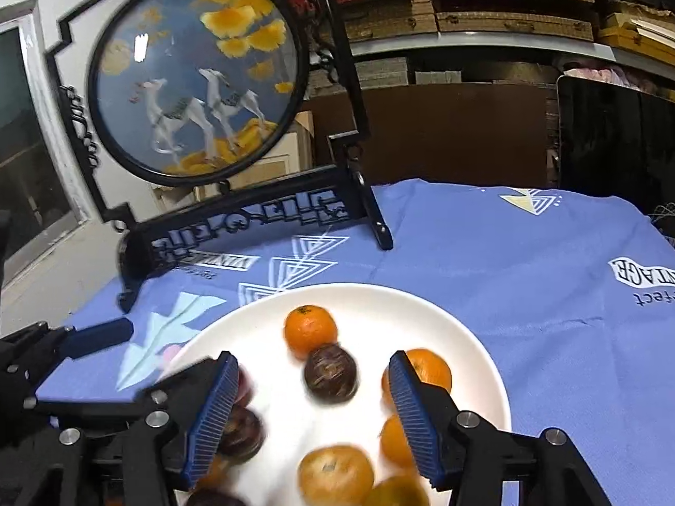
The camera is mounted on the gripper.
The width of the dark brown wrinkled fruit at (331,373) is 3.7 centimetres.
